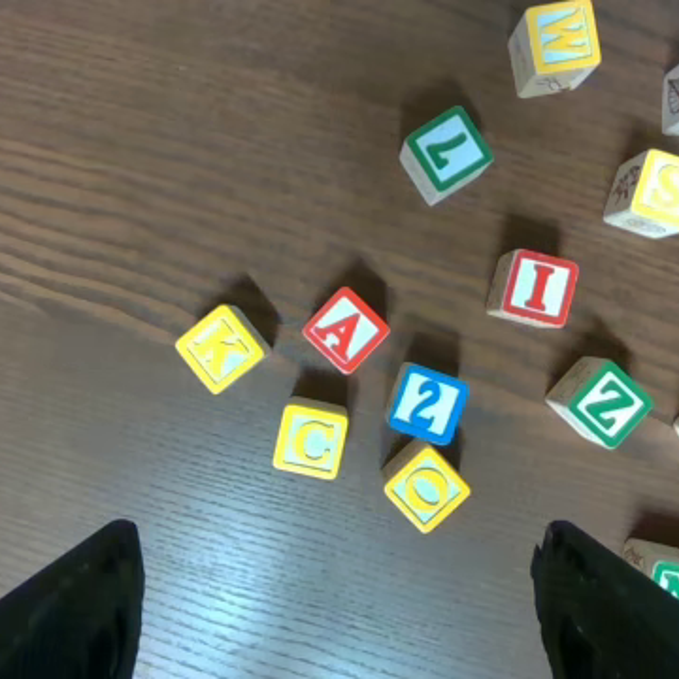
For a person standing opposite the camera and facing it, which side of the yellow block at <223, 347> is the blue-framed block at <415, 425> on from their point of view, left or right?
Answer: left
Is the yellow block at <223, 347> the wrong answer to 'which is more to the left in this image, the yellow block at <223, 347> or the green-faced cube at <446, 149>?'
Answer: no
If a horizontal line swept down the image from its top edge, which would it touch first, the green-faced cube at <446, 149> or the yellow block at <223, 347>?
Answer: the green-faced cube
